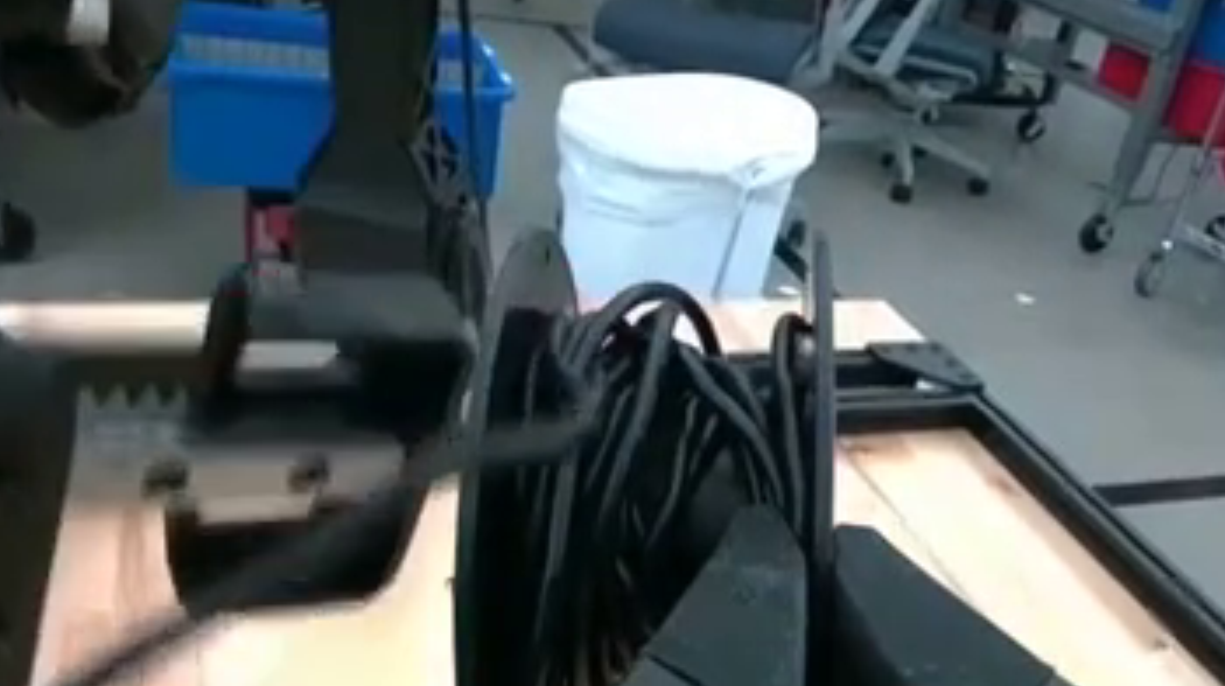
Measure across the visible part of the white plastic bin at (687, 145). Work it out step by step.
True span ≈ 37.1 cm
Opposite edges: (562, 188), (793, 183)
Span in the image = √((793 - 562)² + (188 - 183)²) = 231 px
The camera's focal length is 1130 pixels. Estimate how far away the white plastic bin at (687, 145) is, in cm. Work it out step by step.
Distance from the camera = focal length × true span / span in the image = 1130 × 37.1 / 231 = 181.5 cm
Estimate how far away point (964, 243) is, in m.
3.36
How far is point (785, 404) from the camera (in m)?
0.12
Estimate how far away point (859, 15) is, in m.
3.30
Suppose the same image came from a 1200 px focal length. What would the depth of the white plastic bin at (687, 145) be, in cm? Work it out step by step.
Distance from the camera = focal length × true span / span in the image = 1200 × 37.1 / 231 = 192.7 cm
